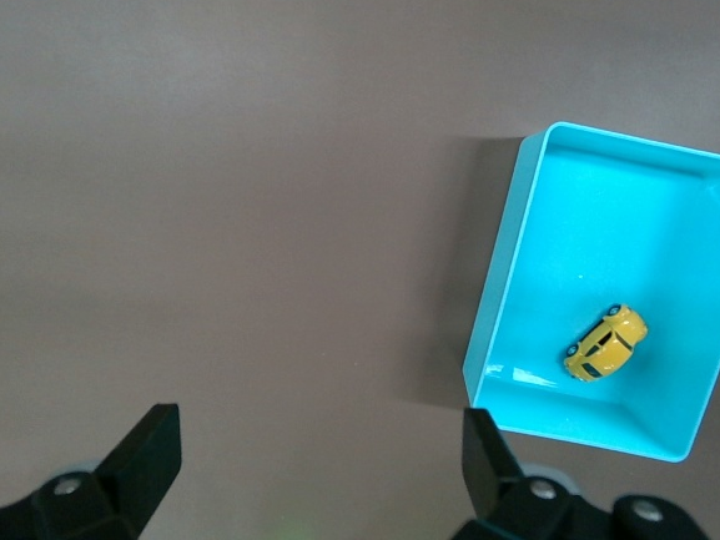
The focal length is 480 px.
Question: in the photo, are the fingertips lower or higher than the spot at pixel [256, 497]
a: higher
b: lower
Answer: a

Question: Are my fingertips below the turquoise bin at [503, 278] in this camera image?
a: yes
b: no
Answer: a

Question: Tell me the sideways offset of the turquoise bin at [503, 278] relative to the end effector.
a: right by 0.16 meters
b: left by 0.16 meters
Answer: a

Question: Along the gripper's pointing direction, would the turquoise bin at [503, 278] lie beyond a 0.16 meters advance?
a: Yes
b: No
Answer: a

